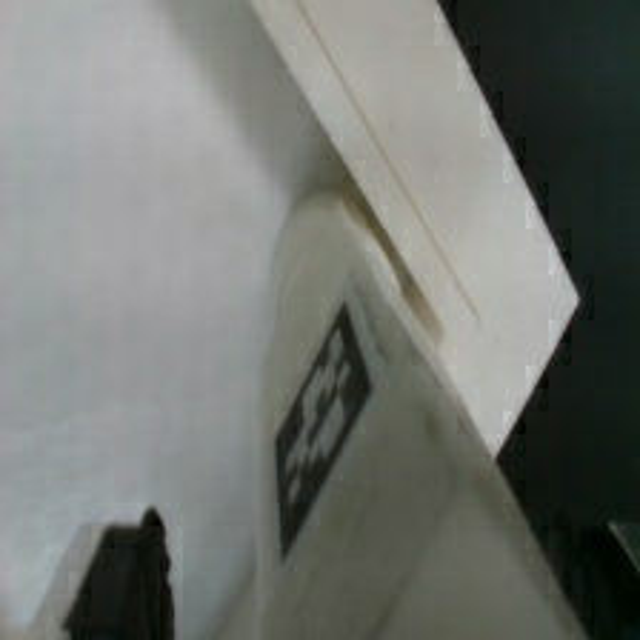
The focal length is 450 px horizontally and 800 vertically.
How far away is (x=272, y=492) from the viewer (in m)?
0.080

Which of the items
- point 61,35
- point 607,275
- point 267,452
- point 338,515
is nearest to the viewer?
point 338,515

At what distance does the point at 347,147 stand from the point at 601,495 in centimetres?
13.3

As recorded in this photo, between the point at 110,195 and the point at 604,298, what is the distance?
15.7cm

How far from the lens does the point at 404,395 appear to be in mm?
61

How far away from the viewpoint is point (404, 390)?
62mm

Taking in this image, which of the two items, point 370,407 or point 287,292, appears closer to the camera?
point 370,407

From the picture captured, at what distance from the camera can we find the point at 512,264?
0.377ft

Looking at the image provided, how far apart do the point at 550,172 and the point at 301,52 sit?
0.288ft

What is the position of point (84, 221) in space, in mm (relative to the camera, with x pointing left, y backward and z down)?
(65, -124, -14)

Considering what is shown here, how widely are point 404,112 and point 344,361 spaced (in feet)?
0.141

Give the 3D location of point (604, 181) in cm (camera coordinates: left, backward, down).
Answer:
(-9.0, -14.5, -2.4)

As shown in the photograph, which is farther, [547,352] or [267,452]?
[547,352]

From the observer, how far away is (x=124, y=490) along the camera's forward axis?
140mm

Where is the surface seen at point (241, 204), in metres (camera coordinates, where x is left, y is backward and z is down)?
(0.024, -0.129, -0.018)

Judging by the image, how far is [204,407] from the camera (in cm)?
13.9

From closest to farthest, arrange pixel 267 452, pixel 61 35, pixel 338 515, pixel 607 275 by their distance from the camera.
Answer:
pixel 338 515
pixel 267 452
pixel 61 35
pixel 607 275

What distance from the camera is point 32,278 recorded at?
0.124 m

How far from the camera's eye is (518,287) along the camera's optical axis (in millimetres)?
116

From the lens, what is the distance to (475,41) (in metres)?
0.131

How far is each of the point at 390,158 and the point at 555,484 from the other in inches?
4.24

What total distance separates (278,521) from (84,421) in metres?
0.087

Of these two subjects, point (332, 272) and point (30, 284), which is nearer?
point (332, 272)
